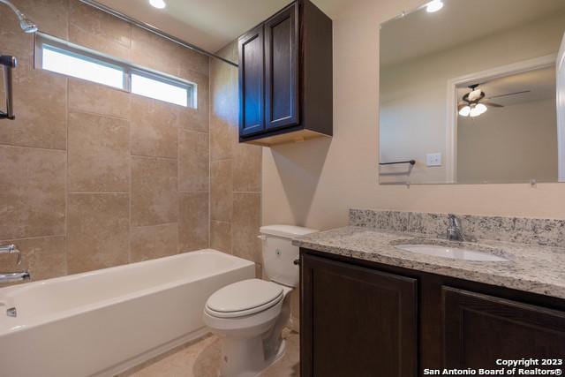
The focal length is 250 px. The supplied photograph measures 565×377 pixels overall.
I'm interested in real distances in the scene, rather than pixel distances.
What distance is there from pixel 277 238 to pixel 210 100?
5.87 feet

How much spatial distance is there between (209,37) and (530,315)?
2745mm

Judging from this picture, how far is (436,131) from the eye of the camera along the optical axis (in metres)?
1.32

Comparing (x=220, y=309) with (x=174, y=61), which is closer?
(x=220, y=309)

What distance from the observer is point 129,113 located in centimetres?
218

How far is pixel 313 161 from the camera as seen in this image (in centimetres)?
182

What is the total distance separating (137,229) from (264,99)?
1591 millimetres

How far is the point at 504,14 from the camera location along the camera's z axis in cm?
113

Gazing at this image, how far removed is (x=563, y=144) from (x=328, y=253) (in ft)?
3.40

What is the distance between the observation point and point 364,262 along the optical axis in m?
0.92

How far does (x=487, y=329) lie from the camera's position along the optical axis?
0.68 meters

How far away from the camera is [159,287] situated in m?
1.74

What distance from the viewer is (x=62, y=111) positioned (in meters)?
1.86

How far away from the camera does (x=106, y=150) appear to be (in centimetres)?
206

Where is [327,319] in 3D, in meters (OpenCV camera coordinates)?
(0.18, 0.52, 1.01)

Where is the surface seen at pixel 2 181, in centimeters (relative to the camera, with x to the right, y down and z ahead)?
(-182, -5, 165)

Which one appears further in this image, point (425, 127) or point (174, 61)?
point (174, 61)

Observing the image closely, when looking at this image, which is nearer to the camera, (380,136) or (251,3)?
(380,136)

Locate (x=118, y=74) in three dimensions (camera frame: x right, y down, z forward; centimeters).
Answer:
(-142, -99, 221)

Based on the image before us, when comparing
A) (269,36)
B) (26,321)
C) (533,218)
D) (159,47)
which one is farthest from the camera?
(159,47)

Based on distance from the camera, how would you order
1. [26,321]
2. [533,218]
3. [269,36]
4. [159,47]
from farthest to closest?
[159,47] > [269,36] > [26,321] > [533,218]

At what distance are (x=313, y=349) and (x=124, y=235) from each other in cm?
186

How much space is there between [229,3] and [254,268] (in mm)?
2113
